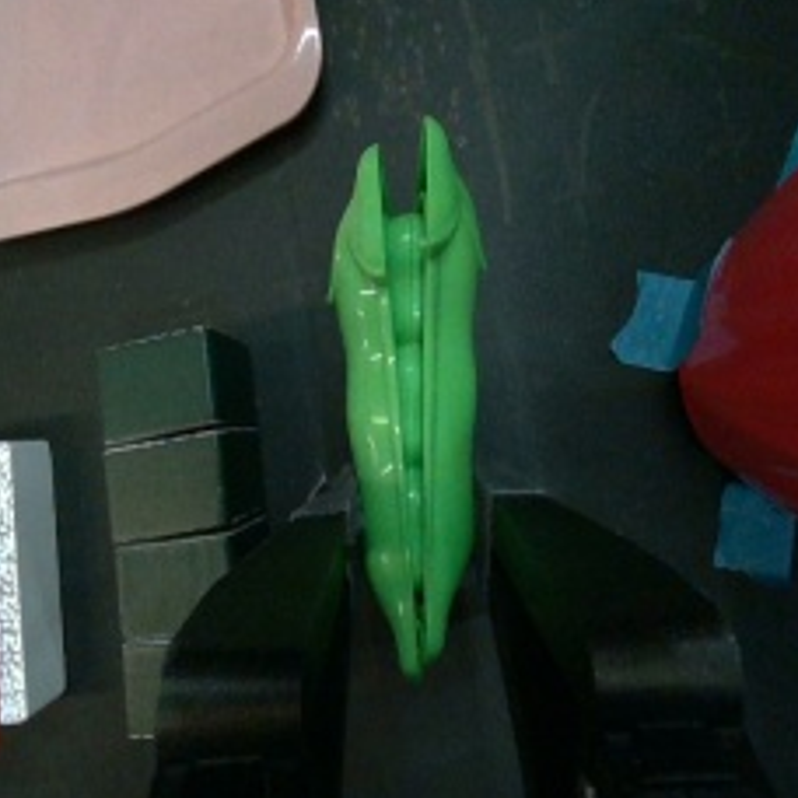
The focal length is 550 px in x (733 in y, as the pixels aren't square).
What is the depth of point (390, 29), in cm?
19.7
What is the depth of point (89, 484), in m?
0.201
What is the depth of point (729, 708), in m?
0.071
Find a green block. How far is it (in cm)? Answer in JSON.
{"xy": [197, 379], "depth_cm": 16.1}
